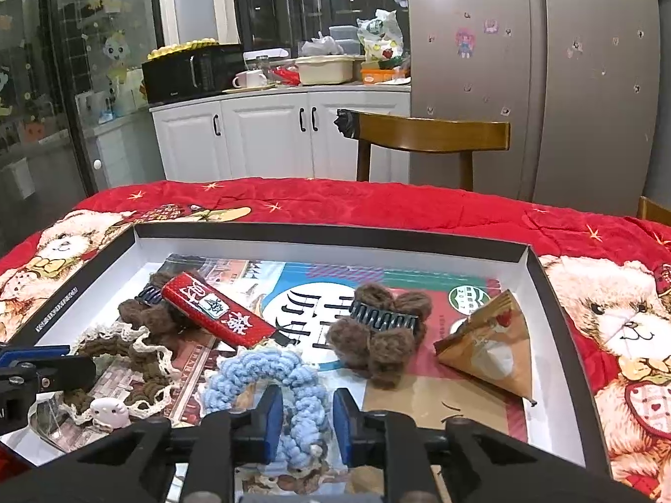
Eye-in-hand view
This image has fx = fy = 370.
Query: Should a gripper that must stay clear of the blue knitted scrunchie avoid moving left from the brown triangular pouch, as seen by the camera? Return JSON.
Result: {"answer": "yes"}
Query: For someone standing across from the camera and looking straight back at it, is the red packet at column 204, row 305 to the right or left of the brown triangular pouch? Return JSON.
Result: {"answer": "right"}
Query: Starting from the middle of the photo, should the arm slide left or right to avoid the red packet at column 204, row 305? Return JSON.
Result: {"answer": "right"}
